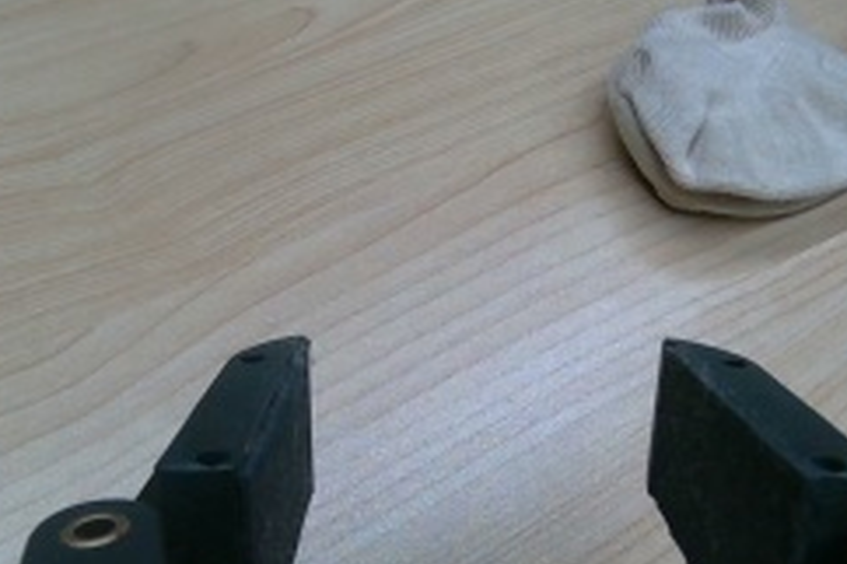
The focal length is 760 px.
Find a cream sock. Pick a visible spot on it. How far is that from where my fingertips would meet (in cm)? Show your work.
Where the fingertips would meet: pixel (474, 404), depth ≈ 11.4 cm
Cream sock: pixel (761, 120), depth ≈ 19.8 cm
Forward = object depth - fingertip depth = 19.8 - 11.4 = 8.4 cm
Right of the fingertips ≈ 8.3 cm
Down from the fingertips ≈ -6.9 cm
Straight-line distance = sqrt(forward^2 + right^2 + down^2) = sqrt(8.4^2 + 8.3^2 + (-6.9)^2) = 13.7 cm
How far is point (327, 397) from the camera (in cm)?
16.8
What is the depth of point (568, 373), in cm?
17.5
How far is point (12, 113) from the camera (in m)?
0.220
